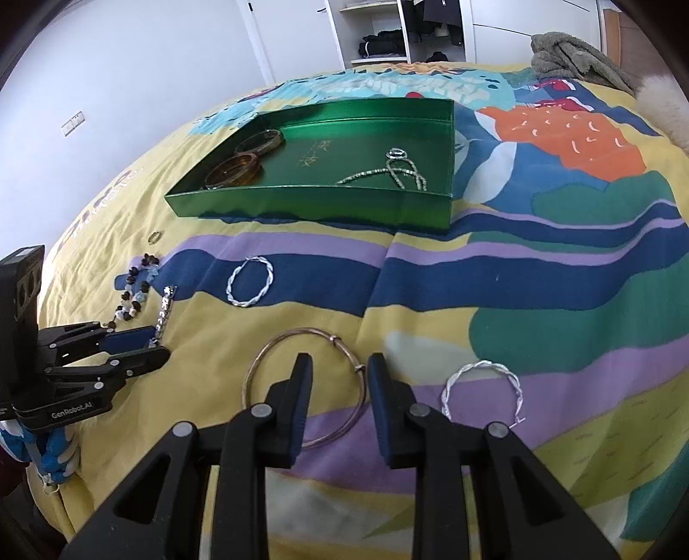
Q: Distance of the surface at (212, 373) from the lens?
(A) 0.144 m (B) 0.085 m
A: (A)
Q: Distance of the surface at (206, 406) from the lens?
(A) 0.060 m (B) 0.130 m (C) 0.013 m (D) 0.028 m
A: (B)
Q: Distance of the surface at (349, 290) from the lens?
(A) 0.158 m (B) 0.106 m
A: (A)
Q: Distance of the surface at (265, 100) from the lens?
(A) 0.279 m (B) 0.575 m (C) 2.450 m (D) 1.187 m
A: (B)
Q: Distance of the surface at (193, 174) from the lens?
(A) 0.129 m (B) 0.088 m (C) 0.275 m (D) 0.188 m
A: (C)
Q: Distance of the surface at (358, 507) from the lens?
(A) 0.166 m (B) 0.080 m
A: (B)
